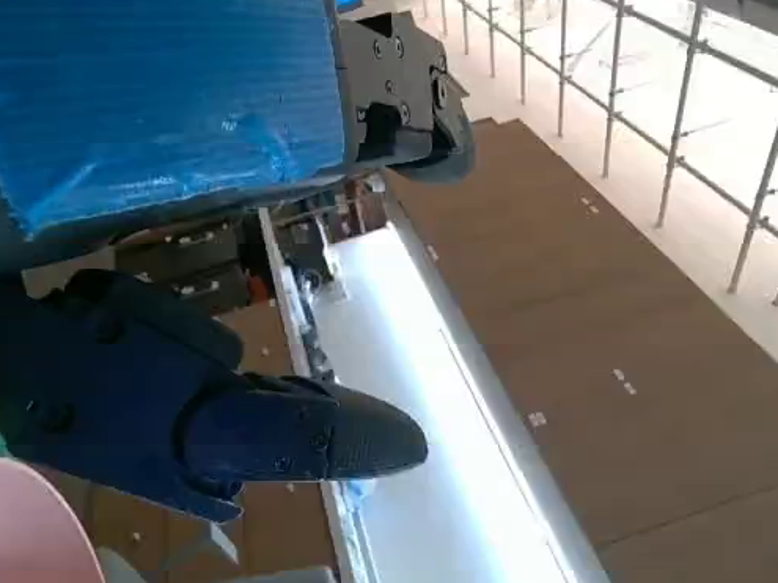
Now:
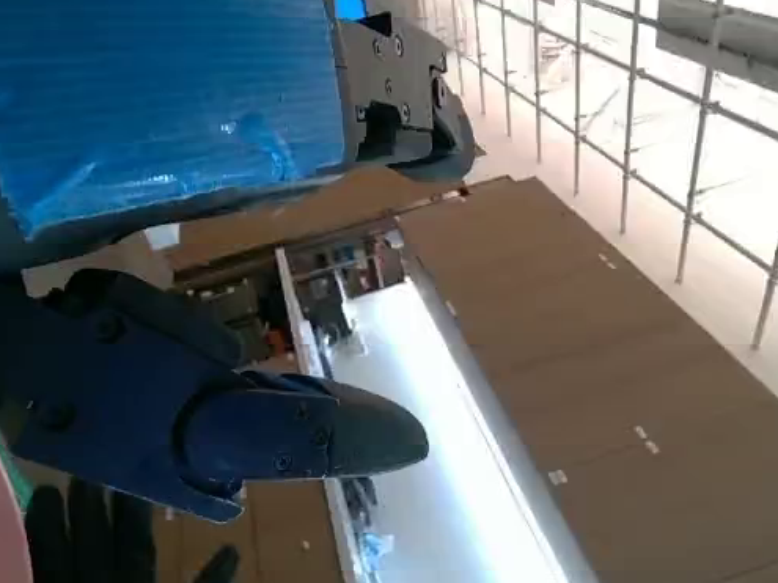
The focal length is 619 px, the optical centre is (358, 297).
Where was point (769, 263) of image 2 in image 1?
[750, 207]
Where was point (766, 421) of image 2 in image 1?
[740, 363]
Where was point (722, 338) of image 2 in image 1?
[701, 284]
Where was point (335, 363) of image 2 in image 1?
[317, 308]
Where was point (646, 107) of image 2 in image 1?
[633, 46]
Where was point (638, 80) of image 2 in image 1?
[626, 18]
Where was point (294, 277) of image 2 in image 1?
[275, 223]
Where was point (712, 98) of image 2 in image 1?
[701, 36]
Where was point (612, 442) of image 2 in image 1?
[590, 384]
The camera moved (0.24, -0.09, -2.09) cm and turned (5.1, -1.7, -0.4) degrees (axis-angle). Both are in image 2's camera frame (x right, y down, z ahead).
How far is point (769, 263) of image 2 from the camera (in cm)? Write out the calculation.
Same point in image 1: (750, 207)
Lens distortion: small
With the camera's turn undone = (750, 207) rotated by (-5.1, 1.7, 0.4) degrees = (773, 264)
Parallax in x = 773 - 769 = 4 px, too small to triangulate
Depth ≈ 292.1 cm
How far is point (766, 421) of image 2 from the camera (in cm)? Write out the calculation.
Same point in image 1: (740, 363)
Lens distortion: small
With the camera's turn undone = (740, 363) rotated by (-5.1, 1.7, 0.4) degrees = (771, 424)
Parallax in x = 771 - 766 = 5 px, too small to triangulate
Depth ≈ 213.4 cm
